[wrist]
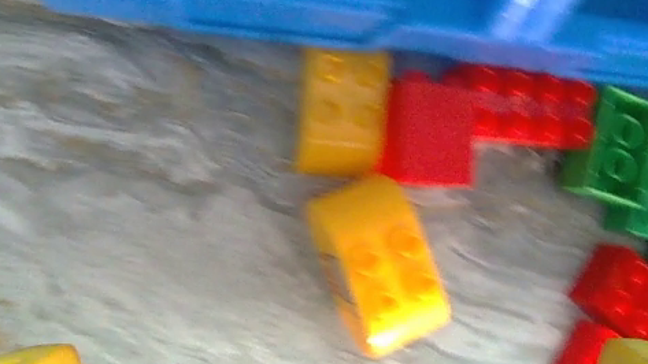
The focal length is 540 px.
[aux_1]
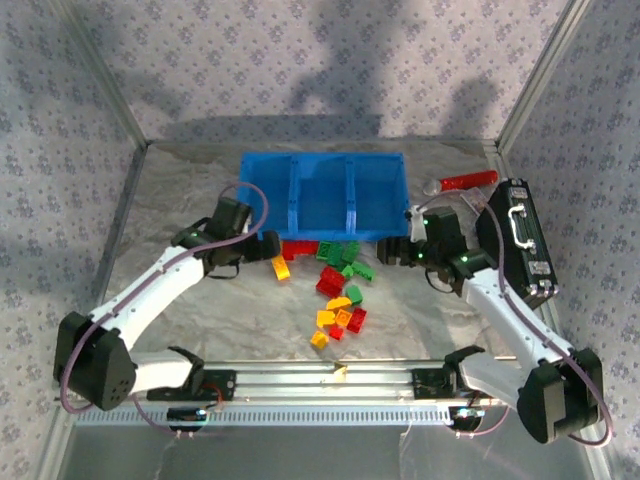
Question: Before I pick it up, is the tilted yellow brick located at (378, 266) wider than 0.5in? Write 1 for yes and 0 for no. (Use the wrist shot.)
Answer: 1

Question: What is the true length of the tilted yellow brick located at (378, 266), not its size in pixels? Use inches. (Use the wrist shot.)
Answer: 2.4in.

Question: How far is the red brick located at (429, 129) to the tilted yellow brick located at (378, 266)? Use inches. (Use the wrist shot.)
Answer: 2.2in.

